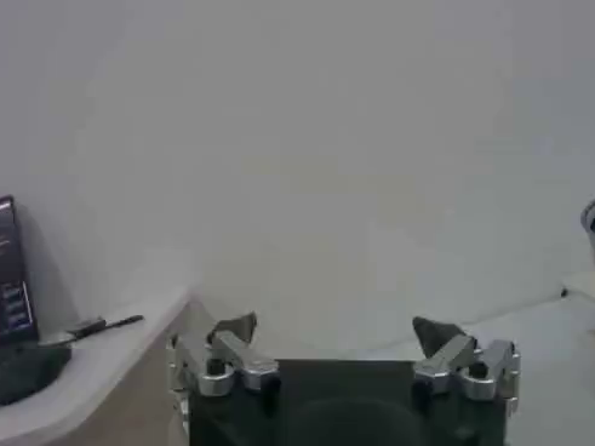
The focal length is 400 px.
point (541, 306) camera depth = 659 mm.
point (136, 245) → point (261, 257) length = 217 mm.
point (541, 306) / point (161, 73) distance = 742 mm.
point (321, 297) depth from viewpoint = 696 mm.
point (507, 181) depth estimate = 645 mm.
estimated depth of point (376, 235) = 673 mm.
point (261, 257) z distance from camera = 692 mm.
